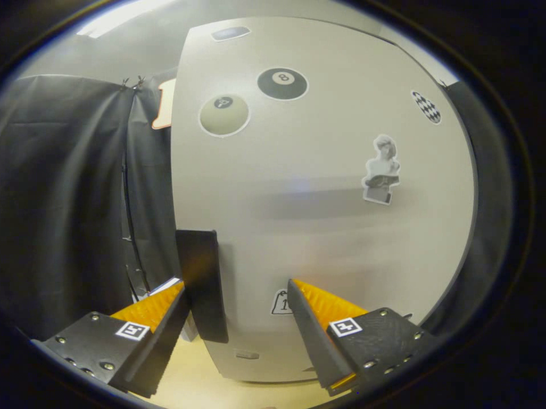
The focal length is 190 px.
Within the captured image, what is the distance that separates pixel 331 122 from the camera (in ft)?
0.381

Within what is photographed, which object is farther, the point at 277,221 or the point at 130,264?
the point at 130,264

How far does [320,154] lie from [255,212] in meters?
0.063

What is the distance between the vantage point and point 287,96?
116 mm

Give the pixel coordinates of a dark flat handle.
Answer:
[202, 284]

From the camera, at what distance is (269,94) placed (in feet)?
0.381

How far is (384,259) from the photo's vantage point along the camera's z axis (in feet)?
0.398

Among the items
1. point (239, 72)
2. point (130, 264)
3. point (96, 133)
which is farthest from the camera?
point (130, 264)

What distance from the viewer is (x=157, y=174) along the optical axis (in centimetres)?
56.6

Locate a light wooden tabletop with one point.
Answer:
[191,375]

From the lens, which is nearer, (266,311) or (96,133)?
(266,311)

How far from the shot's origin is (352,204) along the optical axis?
0.394ft

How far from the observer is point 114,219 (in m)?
0.429

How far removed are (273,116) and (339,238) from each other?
0.107 meters

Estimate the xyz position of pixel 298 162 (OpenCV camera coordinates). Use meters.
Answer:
(0.017, -0.031, 0.120)

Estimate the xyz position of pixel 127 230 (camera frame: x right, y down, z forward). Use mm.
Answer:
(-536, 108, 534)

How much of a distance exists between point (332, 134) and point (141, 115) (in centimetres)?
77.3

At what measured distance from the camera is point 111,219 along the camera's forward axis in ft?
1.372

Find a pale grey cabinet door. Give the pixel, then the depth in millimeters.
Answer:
[317, 216], 121 millimeters

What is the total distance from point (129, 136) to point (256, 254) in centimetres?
73.3
